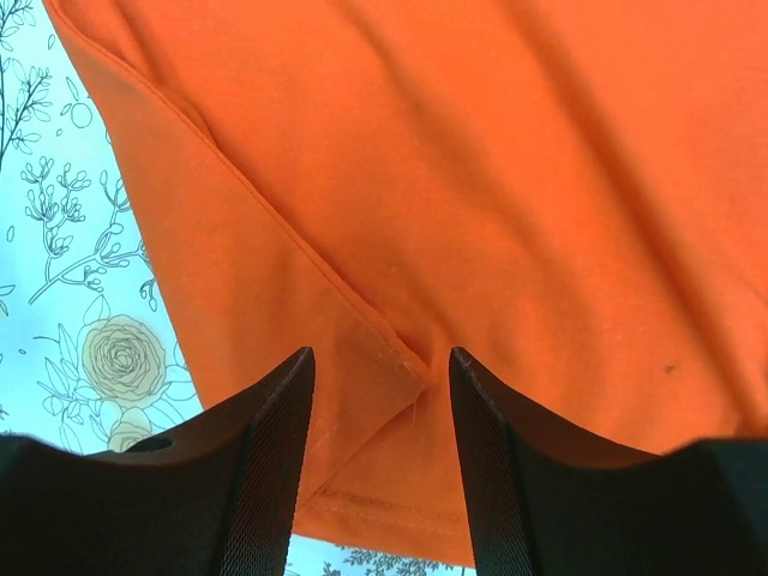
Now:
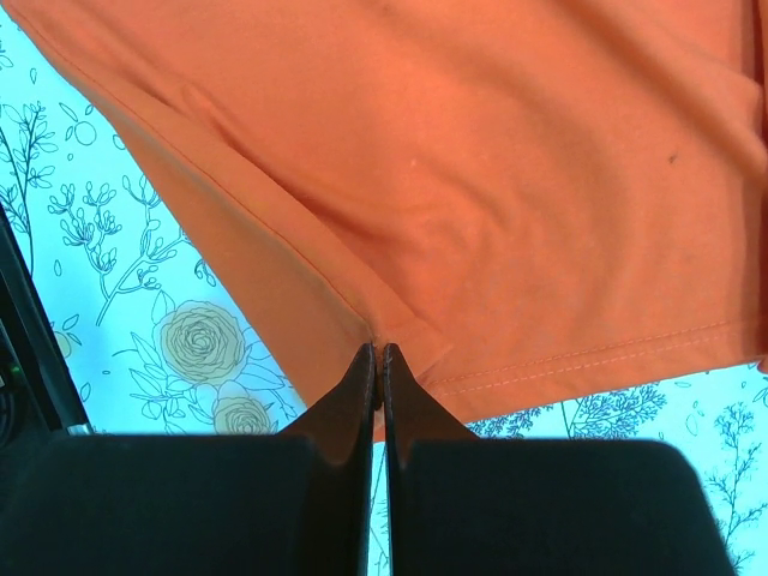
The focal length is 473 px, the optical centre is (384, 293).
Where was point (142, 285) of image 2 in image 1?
[85, 281]
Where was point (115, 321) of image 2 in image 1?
[48, 306]
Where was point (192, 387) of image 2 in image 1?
[99, 399]
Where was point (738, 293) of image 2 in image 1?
hidden
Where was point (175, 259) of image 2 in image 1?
[126, 270]
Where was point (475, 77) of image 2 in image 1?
[489, 208]
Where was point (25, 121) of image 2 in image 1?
[28, 82]
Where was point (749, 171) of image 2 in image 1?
[748, 416]
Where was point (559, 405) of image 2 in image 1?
[461, 568]
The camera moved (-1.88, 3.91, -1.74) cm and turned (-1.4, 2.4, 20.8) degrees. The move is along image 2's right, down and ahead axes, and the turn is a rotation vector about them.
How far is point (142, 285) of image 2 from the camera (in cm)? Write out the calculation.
Match in image 1: (85, 281)
Lens distortion: small
With the camera's turn undone = (85, 281) rotated by (1.4, -2.4, -20.8) degrees = (71, 383)
Shift in y = 383 - 285 = 98 px
Pixels from centre = 383 - 293 = 90 px
Depth = (focal length × move down - pixels from centre × move ahead) / shift = (473 × 3.91 - 90 × (-1.74)) / 98 = (1849.43 - (-156.6)) / 98 = 2006.03 / 98 = 20.5 cm
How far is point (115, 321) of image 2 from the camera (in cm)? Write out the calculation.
Match in image 1: (48, 306)
Lens distortion: small
With the camera's turn undone = (48, 306) rotated by (1.4, -2.4, -20.8) degrees = (44, 420)
Shift in y = 420 - 321 = 99 px
Pixels from centre = 420 - 293 = 127 px
Depth = (focal length × move down - pixels from centre × move ahead) / shift = (473 × 3.91 - 127 × (-1.74)) / 99 = (1849.43 - (-220.98)) / 99 = 2070.41 / 99 = 20.9 cm
